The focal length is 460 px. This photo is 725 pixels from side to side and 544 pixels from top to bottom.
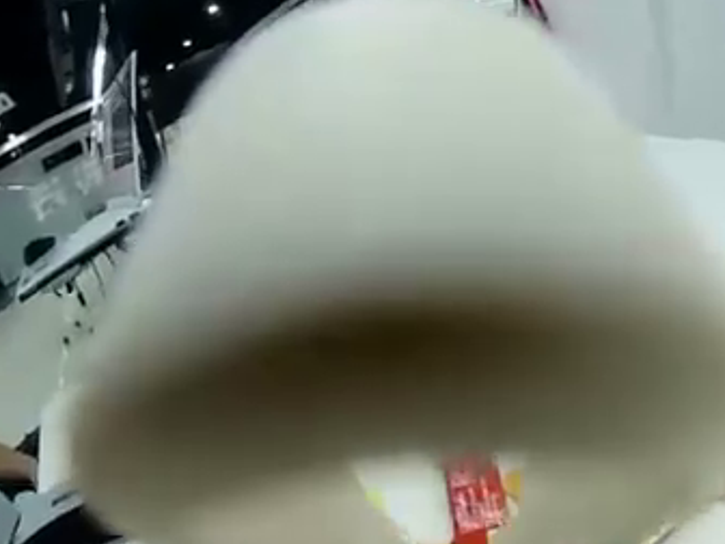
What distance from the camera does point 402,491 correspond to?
22.1 centimetres

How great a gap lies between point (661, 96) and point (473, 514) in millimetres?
2439

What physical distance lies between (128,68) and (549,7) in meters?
2.28

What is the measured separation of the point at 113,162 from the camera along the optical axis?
776mm

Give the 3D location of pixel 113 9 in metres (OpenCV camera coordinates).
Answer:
(-2.937, -2.971, 3.968)

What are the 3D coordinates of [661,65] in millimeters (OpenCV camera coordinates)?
(1450, -1108, 1783)

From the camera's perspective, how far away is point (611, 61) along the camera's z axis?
1.95m

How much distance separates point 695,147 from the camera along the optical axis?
688 mm

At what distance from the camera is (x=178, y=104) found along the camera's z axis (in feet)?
7.89

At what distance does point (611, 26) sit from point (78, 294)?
4210 millimetres

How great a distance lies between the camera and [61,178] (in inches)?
170.46

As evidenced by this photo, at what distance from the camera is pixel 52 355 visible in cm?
299.1

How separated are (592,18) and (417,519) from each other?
8.296ft

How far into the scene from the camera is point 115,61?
4.35 meters

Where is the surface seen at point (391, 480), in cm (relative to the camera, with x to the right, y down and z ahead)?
(1.3, 11.4, 23.1)

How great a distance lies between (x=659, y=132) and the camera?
1.95 m
